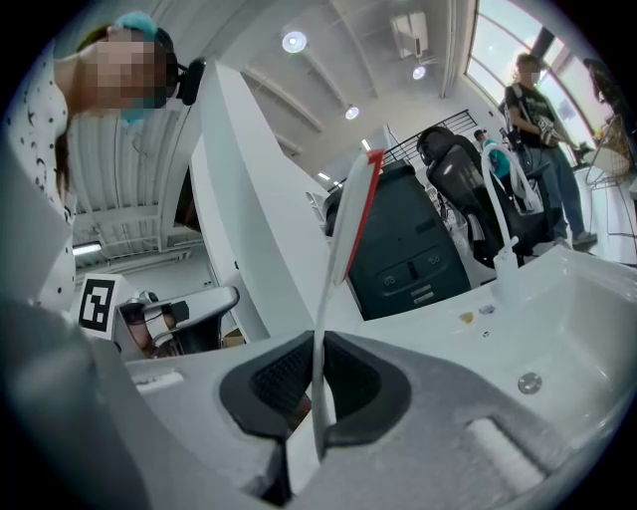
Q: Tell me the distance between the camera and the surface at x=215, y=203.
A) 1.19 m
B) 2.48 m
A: A)
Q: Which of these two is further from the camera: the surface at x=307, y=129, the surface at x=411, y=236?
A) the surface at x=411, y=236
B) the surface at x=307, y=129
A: B)
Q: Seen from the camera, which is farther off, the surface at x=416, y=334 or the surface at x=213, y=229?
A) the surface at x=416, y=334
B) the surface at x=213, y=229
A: B)
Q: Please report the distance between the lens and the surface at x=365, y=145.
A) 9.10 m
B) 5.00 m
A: B)
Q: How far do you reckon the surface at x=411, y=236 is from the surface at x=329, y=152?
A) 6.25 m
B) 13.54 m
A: A)
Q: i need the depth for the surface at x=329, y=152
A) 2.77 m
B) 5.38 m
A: B)
